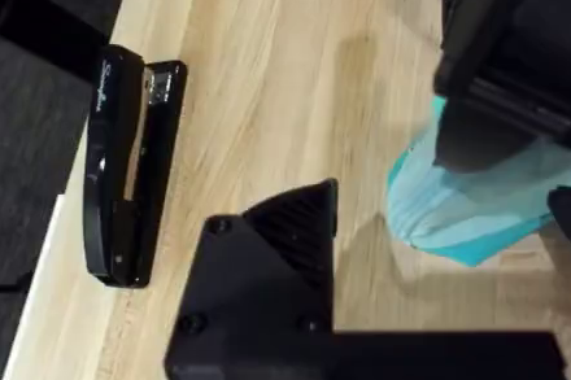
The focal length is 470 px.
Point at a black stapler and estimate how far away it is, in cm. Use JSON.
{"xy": [127, 164], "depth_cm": 35.3}
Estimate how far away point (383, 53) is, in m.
0.336
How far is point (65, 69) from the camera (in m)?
1.304
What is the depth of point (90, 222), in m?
0.333
